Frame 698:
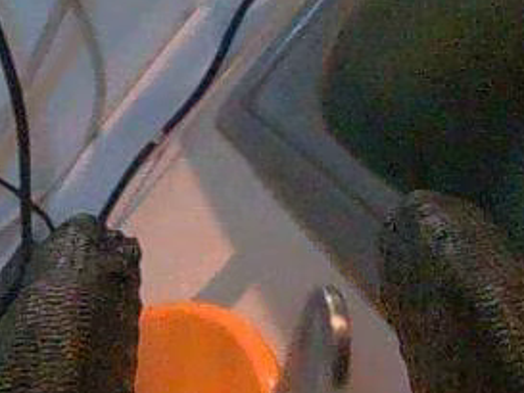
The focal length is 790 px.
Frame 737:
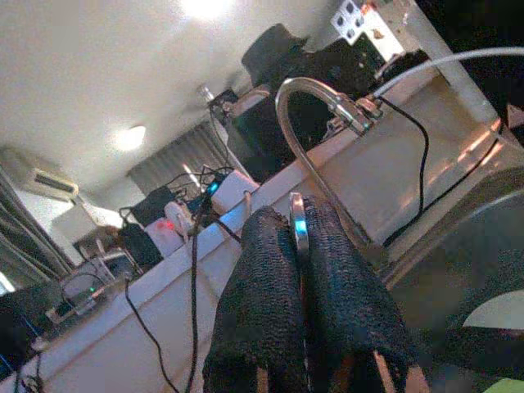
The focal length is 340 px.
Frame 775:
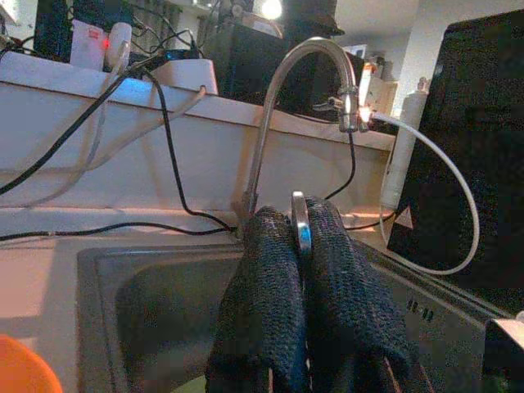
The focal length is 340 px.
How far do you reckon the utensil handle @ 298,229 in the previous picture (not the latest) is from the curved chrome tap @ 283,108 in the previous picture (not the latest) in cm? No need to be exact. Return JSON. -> {"answer_cm": 43}
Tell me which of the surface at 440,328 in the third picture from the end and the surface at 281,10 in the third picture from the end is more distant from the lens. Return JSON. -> {"answer": "surface at 281,10 in the third picture from the end"}
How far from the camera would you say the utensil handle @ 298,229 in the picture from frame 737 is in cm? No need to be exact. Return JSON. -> {"answer_cm": 8}
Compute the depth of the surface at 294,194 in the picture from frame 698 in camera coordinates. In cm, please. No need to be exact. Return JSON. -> {"answer_cm": 34}
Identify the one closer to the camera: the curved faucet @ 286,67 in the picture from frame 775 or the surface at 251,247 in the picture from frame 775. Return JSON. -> {"answer": "surface at 251,247 in the picture from frame 775"}
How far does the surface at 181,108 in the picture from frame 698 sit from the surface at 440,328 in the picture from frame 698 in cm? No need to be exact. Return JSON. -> {"answer_cm": 44}
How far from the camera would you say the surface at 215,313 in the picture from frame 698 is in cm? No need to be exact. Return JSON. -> {"answer_cm": 19}
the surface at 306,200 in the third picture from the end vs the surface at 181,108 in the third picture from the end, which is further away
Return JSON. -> {"answer": "surface at 181,108 in the third picture from the end"}
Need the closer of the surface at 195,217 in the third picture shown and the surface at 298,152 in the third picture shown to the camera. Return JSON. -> {"answer": "surface at 195,217 in the third picture shown"}
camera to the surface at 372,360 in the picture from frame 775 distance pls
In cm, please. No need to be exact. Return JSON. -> {"answer_cm": 5}
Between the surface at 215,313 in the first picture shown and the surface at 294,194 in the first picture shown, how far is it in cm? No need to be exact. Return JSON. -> {"answer_cm": 15}
